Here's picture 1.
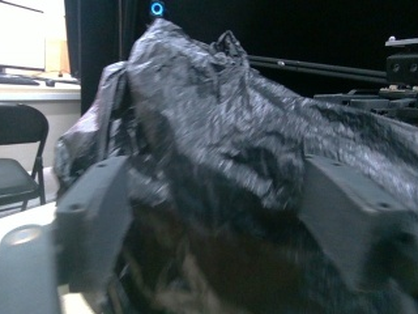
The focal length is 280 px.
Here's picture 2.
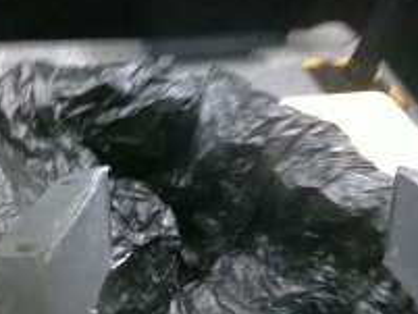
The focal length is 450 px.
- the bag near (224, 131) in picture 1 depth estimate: 13.0 cm
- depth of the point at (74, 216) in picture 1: 6.5 cm
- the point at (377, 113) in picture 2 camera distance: 69.6 cm
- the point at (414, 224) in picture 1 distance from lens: 6.7 cm
